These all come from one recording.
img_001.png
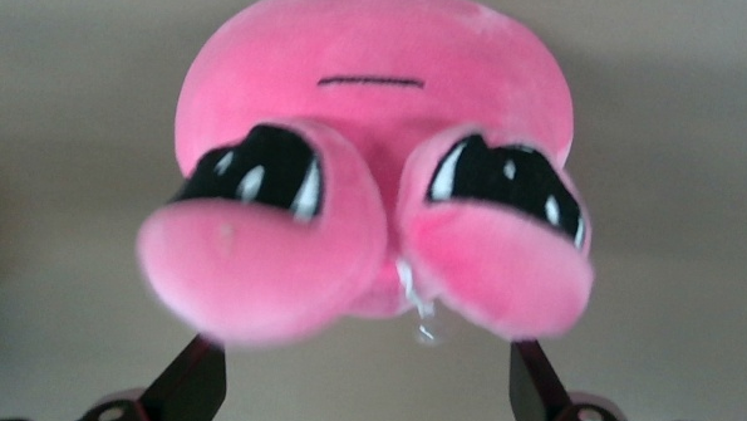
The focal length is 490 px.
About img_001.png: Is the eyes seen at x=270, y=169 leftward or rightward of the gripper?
left
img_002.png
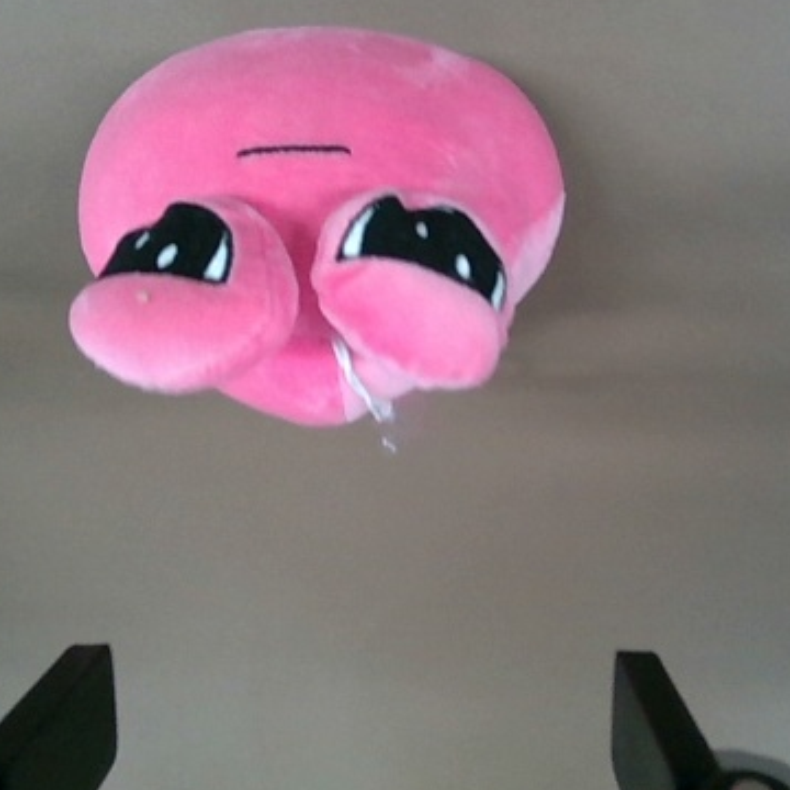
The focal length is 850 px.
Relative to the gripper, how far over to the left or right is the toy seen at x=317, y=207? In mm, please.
left: 22 mm
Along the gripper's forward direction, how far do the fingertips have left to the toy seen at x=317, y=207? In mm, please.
~104 mm
